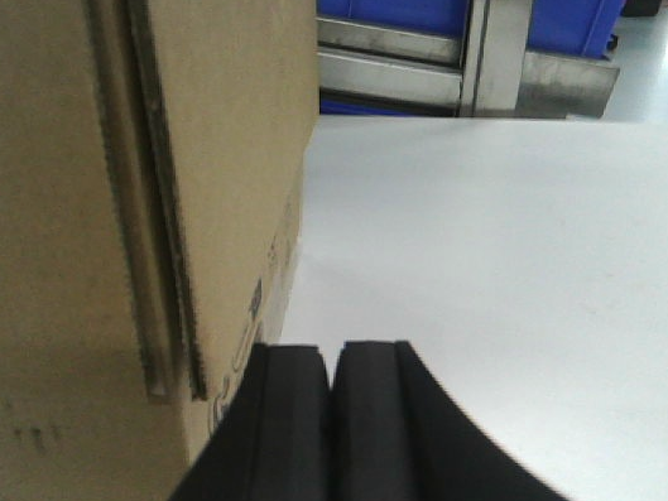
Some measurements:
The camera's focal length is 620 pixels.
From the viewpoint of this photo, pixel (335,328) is 0.401m away.
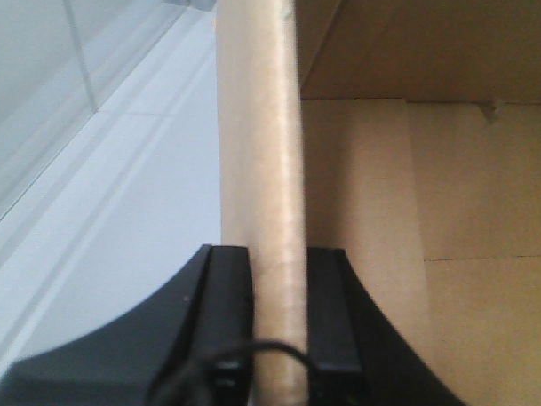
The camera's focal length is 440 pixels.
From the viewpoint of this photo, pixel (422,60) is 0.299m away.
